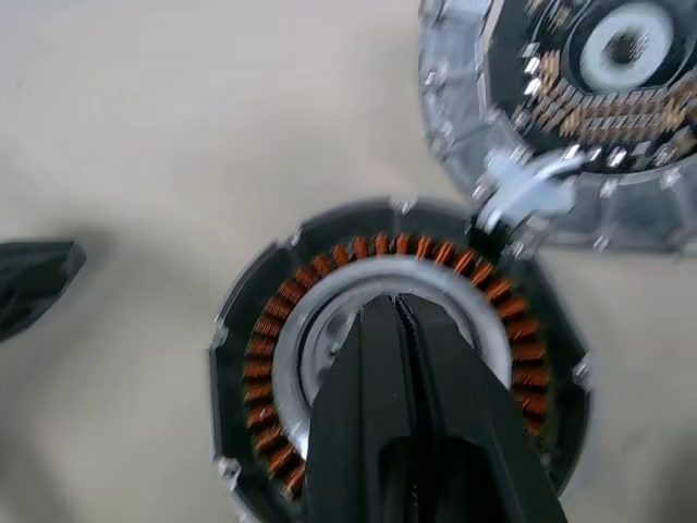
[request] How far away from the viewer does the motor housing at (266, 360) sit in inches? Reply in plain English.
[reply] I'd estimate 4.6in.
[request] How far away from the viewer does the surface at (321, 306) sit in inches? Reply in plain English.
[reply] I'd estimate 4.7in.
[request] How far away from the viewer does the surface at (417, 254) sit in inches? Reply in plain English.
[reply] I'd estimate 4.8in.
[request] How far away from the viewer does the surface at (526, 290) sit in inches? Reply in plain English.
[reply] I'd estimate 4.4in.
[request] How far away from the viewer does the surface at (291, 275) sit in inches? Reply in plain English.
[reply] I'd estimate 5.0in.
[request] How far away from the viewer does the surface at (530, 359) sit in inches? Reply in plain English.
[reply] I'd estimate 4.1in.
